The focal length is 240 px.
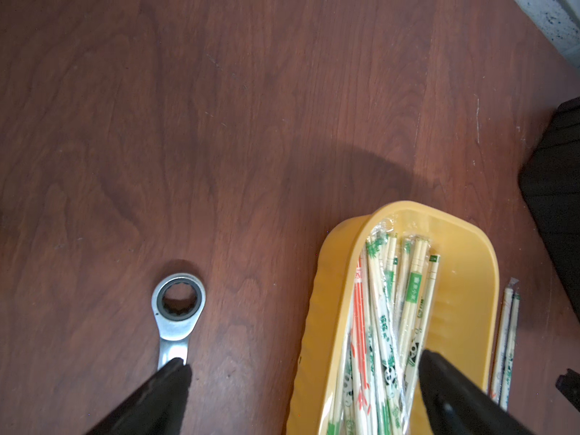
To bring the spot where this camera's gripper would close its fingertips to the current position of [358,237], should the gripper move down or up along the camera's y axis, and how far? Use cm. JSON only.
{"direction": "up", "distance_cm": 4.0}

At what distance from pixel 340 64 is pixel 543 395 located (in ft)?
1.807

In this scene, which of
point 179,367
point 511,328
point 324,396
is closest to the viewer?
point 179,367

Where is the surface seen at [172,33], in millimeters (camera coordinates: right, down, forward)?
(-78, -115, 171)

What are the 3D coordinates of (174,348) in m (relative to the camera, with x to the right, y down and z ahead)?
(-0.075, 0.080, 0.164)

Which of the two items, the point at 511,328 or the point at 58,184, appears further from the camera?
the point at 511,328

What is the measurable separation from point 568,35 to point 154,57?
62.6 centimetres

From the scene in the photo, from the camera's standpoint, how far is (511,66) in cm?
31.7

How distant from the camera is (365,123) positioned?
228 mm

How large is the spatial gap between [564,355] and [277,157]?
574 mm

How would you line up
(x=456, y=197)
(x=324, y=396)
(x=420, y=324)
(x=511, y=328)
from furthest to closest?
1. (x=511, y=328)
2. (x=456, y=197)
3. (x=420, y=324)
4. (x=324, y=396)

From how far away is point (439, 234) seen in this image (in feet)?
0.672

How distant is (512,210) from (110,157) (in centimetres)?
45.4

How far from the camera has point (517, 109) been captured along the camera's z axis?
32.3 cm

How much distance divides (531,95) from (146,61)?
48.9 centimetres

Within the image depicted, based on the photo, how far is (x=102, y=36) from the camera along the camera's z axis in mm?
158

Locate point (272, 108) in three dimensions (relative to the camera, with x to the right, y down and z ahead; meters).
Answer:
(-0.013, -0.080, 0.196)

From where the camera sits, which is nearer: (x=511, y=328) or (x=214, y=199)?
(x=214, y=199)

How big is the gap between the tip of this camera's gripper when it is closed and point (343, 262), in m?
0.073

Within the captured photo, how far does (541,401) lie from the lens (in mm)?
350

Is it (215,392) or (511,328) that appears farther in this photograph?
(511,328)

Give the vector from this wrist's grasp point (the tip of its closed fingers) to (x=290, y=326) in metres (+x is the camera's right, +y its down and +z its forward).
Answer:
(-0.007, 0.033, 0.105)

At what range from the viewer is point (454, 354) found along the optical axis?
213 millimetres

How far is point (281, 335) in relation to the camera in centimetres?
19.7

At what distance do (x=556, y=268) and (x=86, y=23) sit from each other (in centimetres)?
61.1

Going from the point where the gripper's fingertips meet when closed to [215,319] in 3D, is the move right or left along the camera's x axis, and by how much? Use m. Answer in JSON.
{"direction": "left", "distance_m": 0.060}

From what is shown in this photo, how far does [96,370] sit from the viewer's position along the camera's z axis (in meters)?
0.155
